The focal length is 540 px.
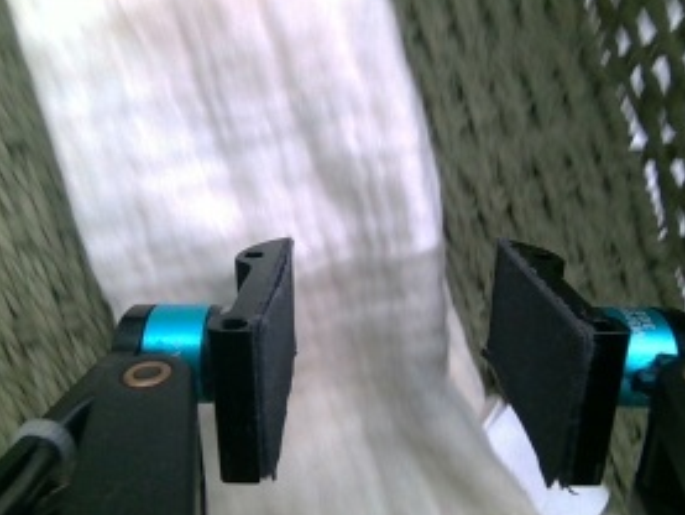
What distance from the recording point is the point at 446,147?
0.458 feet

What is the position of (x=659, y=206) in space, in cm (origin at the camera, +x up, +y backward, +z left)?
(1.4, -14.8, -8.8)

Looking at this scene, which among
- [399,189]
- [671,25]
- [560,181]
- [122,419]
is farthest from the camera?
[560,181]

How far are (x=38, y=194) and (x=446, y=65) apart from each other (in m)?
0.11

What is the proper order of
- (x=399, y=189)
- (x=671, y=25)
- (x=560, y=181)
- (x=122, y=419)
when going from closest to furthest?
(x=122, y=419) < (x=399, y=189) < (x=671, y=25) < (x=560, y=181)

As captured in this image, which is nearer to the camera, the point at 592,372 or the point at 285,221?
the point at 592,372

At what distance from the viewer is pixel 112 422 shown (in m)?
0.06

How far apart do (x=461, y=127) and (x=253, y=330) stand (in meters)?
0.09

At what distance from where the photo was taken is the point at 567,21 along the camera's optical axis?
14.6cm

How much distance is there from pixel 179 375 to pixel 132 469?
1.6 cm

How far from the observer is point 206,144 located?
113 millimetres

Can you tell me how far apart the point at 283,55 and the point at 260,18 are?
15mm

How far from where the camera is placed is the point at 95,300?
125 mm

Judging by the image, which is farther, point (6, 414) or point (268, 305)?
point (6, 414)

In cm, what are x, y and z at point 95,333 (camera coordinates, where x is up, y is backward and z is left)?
(-1.8, -12.5, 5.8)

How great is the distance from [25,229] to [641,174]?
159 millimetres

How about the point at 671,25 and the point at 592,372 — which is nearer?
the point at 592,372

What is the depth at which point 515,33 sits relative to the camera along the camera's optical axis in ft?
0.47

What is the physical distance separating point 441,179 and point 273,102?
5.2 centimetres

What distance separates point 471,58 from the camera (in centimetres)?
14.2

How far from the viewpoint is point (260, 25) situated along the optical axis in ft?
0.37

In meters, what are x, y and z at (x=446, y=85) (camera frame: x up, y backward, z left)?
(0.045, -0.140, -0.027)

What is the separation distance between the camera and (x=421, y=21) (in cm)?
13.9
